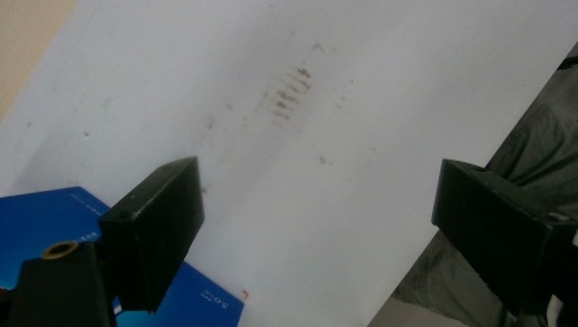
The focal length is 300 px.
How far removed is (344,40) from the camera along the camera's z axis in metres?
0.337

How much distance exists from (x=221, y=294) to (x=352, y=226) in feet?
0.564

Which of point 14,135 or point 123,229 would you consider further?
point 14,135

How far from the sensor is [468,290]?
43.6cm

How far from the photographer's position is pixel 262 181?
0.348 m

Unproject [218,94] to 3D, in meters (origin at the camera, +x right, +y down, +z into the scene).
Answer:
(-0.082, -0.080, 0.343)

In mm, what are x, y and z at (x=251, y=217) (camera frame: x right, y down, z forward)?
(-45, 63, 351)

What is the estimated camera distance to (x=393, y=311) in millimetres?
1027

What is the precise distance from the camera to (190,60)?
13.42 inches

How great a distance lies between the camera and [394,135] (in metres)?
0.343

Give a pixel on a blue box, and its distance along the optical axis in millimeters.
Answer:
(41,218), 266 millimeters

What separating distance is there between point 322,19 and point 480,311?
470 millimetres

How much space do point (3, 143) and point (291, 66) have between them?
355mm

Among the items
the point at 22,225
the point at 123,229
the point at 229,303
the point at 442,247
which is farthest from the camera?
the point at 442,247

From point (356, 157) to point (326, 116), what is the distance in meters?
0.059

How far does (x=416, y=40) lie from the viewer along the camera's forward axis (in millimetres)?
337

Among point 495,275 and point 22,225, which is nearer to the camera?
point 495,275

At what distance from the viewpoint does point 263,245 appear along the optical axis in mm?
353
